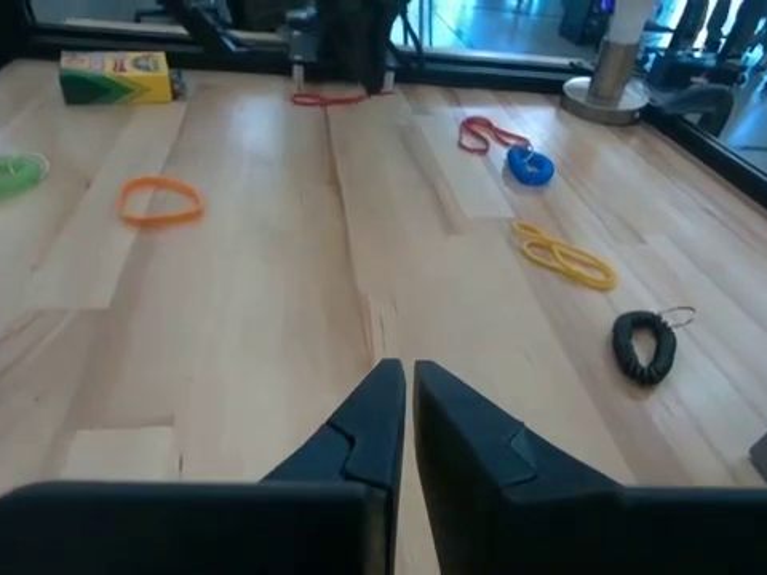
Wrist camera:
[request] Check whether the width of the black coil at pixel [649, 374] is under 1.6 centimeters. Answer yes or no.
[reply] no
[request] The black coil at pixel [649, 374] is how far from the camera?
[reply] about 27.0 centimeters
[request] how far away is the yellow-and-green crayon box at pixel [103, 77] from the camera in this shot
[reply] about 47.8 centimeters
